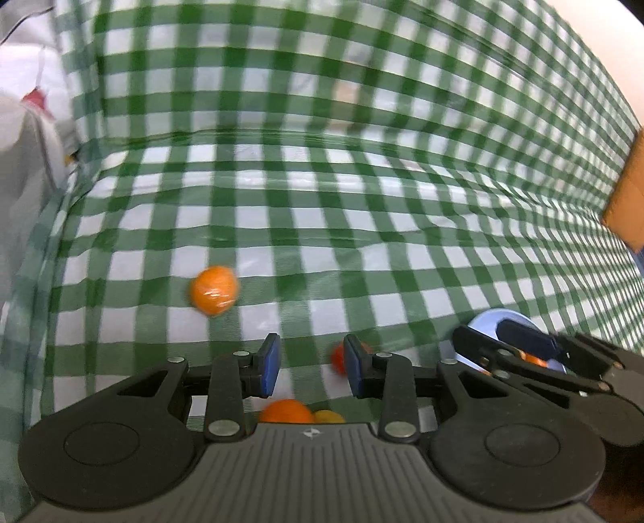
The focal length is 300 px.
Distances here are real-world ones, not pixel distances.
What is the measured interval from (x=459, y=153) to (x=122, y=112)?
0.525m

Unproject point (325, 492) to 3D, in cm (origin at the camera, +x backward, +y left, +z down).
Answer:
(-4.2, -0.2, 4.0)

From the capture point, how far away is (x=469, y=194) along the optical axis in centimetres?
41.1

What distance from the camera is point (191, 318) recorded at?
0.220 meters

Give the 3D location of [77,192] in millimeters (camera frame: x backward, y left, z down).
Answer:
(-247, 264, -84)

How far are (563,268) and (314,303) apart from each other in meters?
0.476

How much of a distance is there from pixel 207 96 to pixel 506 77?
47.3 centimetres

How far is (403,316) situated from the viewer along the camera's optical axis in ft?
0.895

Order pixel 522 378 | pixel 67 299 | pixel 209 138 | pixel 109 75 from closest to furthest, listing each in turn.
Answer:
1. pixel 522 378
2. pixel 67 299
3. pixel 109 75
4. pixel 209 138

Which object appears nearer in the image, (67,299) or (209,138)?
(67,299)

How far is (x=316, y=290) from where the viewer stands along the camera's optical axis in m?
0.265

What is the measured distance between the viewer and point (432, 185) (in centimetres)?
39.7

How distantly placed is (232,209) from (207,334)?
13.5 centimetres

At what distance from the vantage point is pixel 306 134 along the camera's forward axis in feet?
1.252

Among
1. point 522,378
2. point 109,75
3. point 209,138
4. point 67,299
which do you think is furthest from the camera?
point 209,138

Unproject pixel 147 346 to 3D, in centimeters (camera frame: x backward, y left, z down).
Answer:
(-19.4, 12.6, 5.9)

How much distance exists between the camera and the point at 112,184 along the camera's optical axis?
0.275 meters

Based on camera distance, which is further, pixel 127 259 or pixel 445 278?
pixel 445 278

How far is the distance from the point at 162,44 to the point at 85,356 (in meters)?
0.329

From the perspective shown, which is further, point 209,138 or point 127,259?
point 209,138

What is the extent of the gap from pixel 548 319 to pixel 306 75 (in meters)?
0.471

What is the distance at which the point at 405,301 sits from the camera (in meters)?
0.282

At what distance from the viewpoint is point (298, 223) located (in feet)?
1.002
